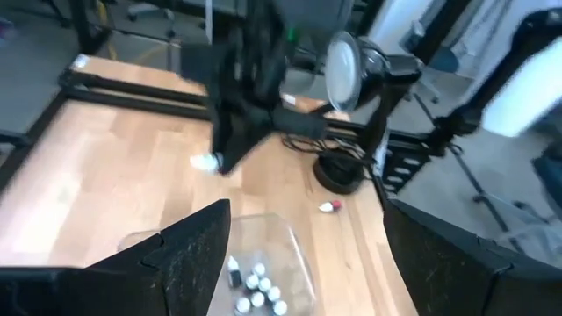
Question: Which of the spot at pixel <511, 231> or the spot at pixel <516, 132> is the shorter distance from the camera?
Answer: The spot at pixel <511, 231>

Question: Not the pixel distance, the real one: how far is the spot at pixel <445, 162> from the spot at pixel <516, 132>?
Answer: Approximately 132 cm

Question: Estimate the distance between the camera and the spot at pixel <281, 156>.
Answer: Approximately 70 cm

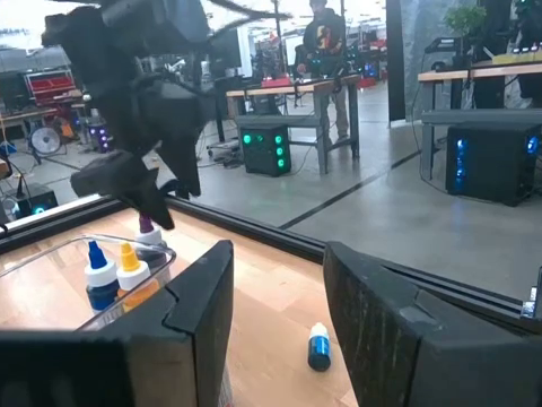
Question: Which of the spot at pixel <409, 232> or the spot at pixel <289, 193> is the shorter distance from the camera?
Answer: The spot at pixel <409, 232>

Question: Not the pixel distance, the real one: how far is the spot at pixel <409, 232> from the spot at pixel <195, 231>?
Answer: Approximately 191 cm

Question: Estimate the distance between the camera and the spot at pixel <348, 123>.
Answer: Approximately 365 cm

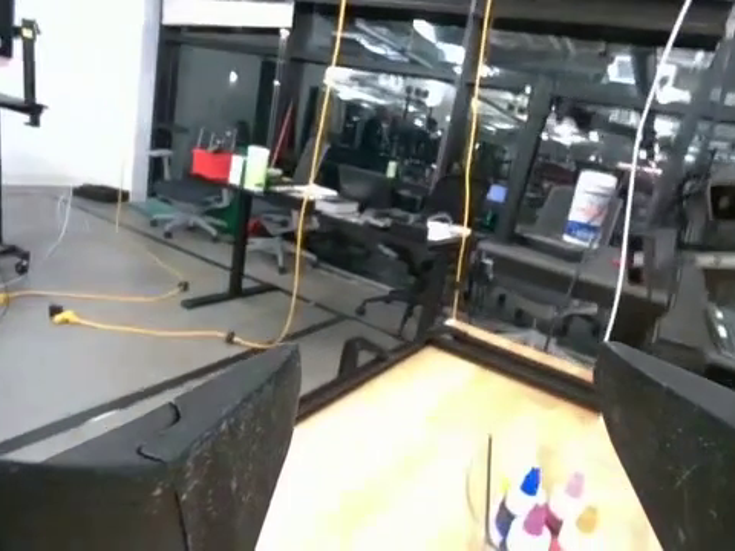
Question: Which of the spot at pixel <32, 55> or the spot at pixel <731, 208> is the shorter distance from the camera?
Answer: The spot at pixel <731, 208>

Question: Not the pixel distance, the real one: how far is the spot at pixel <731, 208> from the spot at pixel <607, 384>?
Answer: Approximately 45 cm

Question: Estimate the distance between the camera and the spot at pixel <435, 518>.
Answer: Approximately 48 cm

